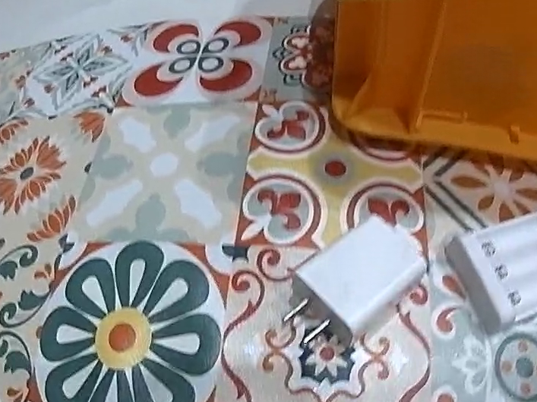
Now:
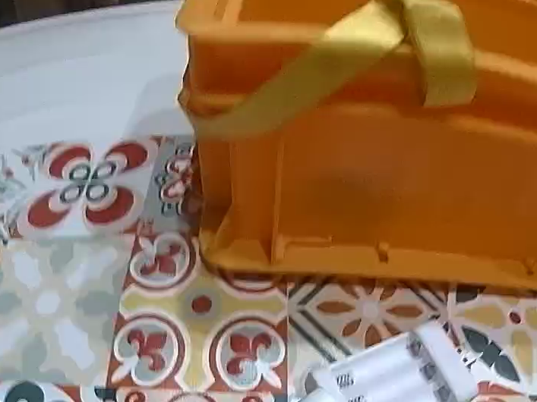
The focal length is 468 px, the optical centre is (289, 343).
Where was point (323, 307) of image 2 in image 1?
[458, 181]
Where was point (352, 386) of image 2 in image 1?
[495, 255]
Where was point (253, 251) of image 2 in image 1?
[389, 120]
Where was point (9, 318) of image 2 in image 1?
[119, 181]
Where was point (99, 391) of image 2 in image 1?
[228, 248]
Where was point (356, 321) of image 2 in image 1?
[489, 198]
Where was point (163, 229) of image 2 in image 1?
[288, 97]
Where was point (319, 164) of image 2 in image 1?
[472, 33]
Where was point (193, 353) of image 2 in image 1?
[329, 213]
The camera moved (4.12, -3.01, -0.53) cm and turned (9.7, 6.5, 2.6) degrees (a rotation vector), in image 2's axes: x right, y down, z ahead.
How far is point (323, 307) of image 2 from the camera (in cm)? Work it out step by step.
Same point in image 1: (458, 181)
Lens distortion: too large to triangulate
Depth ≈ 25.4 cm
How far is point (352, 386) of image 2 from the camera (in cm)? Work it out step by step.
Same point in image 1: (495, 255)
Lens distortion: too large to triangulate
Depth ≈ 22.4 cm
